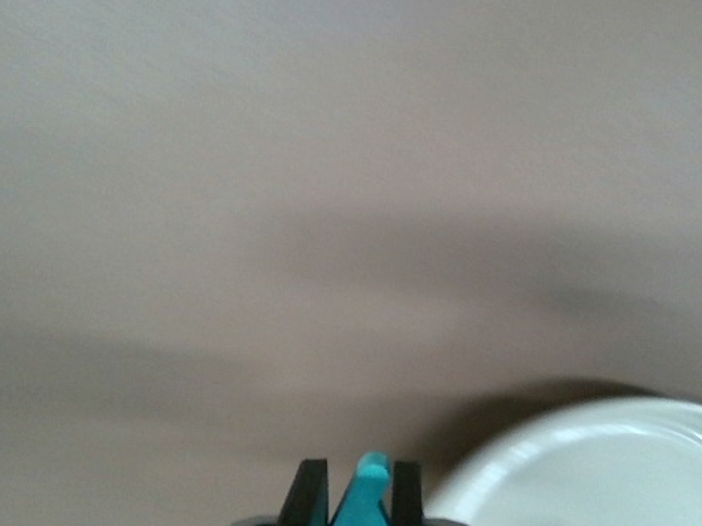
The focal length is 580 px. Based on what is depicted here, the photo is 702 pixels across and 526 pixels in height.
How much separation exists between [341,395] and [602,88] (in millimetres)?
165

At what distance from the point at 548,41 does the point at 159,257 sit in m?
0.17

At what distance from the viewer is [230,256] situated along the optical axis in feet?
0.78

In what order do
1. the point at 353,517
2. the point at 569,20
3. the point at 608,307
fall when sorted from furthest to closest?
the point at 608,307 > the point at 569,20 > the point at 353,517

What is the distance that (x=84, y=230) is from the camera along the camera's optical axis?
0.24 m

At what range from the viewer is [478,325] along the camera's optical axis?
0.24 m

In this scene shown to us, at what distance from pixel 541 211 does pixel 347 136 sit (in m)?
0.08

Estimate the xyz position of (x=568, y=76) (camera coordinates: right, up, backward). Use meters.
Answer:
(0.085, 0.073, -0.221)

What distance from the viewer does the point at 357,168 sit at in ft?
0.76

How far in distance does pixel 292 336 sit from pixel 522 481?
120 millimetres

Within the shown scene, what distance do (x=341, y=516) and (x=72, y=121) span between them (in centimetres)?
17.7

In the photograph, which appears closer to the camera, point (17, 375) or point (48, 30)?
point (48, 30)

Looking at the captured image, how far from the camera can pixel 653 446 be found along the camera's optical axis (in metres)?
0.24

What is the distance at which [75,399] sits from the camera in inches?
9.94

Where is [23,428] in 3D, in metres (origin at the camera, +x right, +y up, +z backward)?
(-0.140, -0.071, -0.256)

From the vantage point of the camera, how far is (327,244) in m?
0.24

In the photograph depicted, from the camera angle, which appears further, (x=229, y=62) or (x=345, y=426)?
(x=345, y=426)

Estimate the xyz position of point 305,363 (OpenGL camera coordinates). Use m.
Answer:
(-0.019, -0.043, -0.247)

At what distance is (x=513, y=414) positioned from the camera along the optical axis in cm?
24.9

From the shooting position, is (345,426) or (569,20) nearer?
(569,20)

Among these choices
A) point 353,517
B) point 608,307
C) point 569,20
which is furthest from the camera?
point 608,307

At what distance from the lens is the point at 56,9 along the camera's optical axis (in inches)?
8.76

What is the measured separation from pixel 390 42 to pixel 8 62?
0.465 ft
